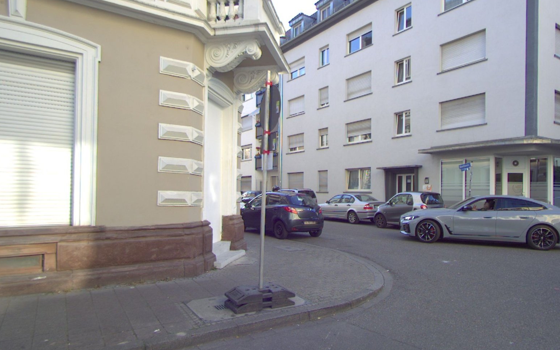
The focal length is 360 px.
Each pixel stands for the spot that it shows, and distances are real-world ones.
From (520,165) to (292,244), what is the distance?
11.9m

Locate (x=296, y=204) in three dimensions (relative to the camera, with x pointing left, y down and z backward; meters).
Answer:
(-0.51, 0.89, -11.12)

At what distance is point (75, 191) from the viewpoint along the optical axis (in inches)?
209

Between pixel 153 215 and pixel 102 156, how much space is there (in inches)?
46.3

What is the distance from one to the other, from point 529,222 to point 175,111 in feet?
32.3

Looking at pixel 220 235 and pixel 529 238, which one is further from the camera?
pixel 529 238

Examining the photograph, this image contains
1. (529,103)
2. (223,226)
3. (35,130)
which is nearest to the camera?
(35,130)

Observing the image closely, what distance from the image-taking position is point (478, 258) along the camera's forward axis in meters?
7.92

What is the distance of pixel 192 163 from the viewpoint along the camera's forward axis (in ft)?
20.6

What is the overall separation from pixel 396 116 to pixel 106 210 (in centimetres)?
1829

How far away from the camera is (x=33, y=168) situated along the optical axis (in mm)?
5238

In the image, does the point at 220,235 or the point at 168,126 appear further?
the point at 220,235

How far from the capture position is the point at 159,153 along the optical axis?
234 inches

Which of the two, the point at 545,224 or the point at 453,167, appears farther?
the point at 453,167

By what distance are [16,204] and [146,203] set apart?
5.75 ft

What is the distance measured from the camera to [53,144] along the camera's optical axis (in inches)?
213

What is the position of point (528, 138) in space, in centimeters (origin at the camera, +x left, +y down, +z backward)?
(-956, -135, -1369)

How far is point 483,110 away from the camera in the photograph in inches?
610

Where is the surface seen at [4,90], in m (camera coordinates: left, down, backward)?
(3.91, -1.15, -5.08)

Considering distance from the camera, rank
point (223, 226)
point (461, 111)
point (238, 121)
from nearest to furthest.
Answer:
point (223, 226), point (238, 121), point (461, 111)

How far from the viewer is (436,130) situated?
1734 cm

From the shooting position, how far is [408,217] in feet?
35.7

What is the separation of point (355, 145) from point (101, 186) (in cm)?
1797
